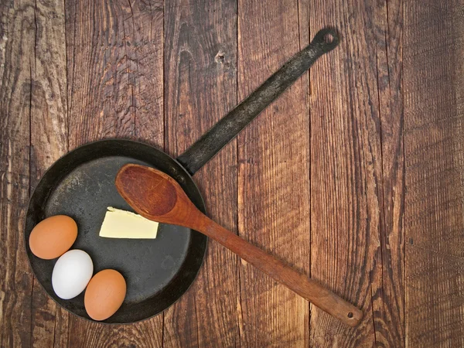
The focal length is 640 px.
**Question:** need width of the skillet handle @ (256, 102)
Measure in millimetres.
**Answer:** 22 mm or so.

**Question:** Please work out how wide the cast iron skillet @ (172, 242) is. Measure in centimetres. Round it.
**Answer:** About 18 cm.

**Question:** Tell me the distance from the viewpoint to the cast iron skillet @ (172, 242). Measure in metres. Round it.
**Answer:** It's about 0.72 m away.

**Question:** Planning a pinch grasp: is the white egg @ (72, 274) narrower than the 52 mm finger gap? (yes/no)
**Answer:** Yes.

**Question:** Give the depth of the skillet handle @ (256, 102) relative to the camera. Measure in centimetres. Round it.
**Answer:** Somewhere near 72 cm.

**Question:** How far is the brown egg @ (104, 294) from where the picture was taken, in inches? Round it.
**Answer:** Approximately 26 in.

